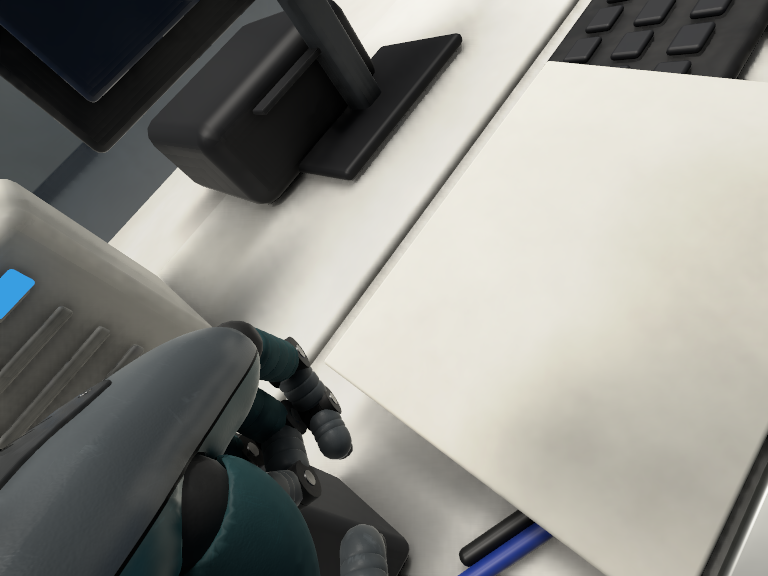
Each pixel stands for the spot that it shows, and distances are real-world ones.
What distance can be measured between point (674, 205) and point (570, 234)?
0.07 metres

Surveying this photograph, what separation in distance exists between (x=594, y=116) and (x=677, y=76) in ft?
0.23

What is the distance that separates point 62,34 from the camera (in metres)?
0.38

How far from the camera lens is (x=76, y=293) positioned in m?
0.40

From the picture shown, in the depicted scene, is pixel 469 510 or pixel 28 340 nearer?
pixel 469 510

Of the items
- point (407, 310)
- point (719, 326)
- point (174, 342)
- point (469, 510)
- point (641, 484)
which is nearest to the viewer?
point (174, 342)

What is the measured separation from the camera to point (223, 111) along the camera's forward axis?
1.872 ft

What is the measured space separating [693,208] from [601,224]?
0.189ft

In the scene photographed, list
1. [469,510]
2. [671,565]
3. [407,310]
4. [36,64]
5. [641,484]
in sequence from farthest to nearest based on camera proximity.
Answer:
[36,64], [407,310], [469,510], [641,484], [671,565]

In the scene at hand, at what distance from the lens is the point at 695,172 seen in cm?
31.3

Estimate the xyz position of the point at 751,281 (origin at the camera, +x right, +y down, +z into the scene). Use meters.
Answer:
(0.223, -0.004, 0.265)

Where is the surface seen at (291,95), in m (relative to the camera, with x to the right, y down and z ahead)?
(-0.129, -0.269, 0.612)

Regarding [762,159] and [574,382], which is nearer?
[574,382]

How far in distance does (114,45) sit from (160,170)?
236.9 cm

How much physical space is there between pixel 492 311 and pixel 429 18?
2.136 feet

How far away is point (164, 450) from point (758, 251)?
0.34 metres

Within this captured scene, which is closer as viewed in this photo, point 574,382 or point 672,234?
point 574,382

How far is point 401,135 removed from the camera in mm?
585

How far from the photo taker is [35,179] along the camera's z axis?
6.803 feet

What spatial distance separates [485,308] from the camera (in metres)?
0.32

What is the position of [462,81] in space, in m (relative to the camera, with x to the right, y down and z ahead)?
(0.104, -0.274, 0.582)

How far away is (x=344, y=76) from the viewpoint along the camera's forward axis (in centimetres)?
60.3

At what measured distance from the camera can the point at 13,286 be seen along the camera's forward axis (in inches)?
13.73
